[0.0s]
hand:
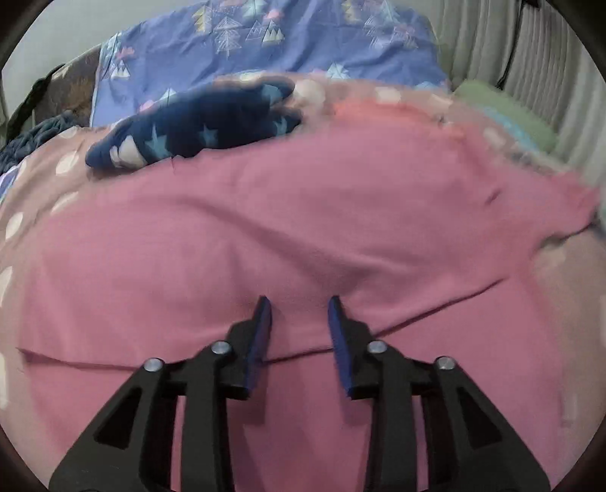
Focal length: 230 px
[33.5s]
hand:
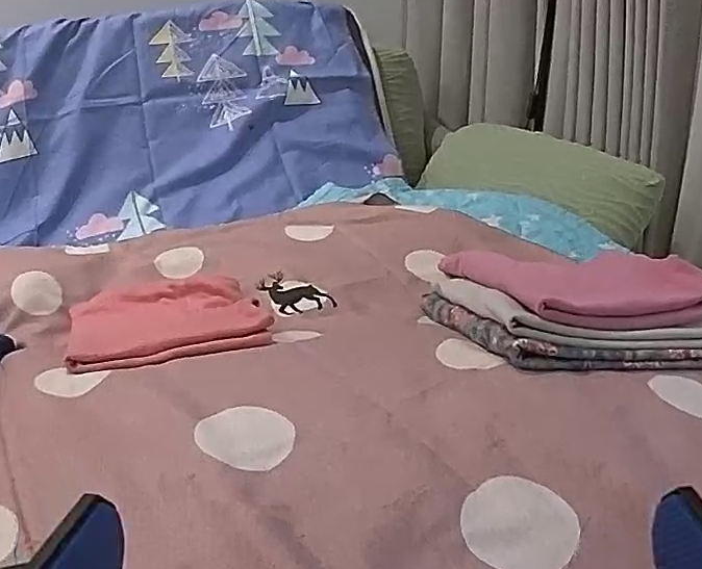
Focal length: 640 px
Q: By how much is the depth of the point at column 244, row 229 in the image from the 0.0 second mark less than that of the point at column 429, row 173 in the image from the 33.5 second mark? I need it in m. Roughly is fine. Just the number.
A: 1.27
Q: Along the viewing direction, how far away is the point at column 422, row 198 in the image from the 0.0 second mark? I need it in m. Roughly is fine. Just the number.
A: 0.15
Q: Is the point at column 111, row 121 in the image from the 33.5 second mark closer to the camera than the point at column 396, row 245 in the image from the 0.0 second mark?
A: No
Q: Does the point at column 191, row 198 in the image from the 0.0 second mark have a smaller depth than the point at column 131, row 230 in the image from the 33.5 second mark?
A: Yes
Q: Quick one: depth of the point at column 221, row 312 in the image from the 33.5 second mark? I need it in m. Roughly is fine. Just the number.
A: 0.64
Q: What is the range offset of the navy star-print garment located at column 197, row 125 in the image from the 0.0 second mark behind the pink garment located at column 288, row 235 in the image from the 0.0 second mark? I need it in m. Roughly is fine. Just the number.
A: 0.08
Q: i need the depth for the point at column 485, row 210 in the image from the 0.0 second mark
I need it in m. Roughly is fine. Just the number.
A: 0.14
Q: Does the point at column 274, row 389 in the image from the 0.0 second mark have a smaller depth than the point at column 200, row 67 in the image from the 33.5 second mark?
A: Yes
